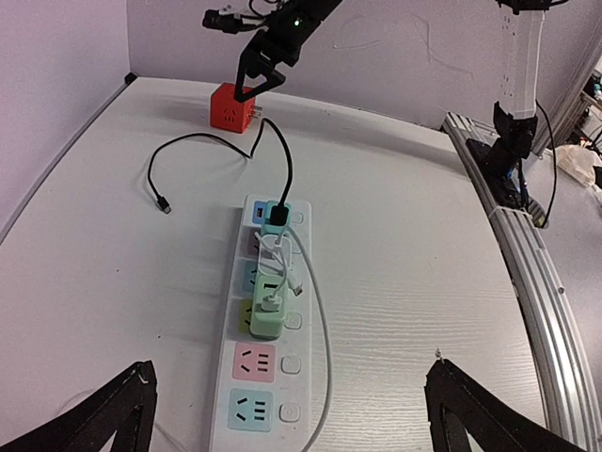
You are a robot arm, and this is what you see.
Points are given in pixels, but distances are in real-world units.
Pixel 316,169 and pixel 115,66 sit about 48.1 cm from each other.
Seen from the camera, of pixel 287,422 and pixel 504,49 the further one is pixel 504,49.
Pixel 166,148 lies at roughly 45.3 cm from the camera.
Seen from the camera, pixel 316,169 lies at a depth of 47.5 cm.
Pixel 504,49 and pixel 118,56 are 72.8 cm apart.
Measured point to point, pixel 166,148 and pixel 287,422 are 40.2 cm apart.
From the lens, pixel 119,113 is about 50.0 cm away.
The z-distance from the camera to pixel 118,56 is 54.6 cm.
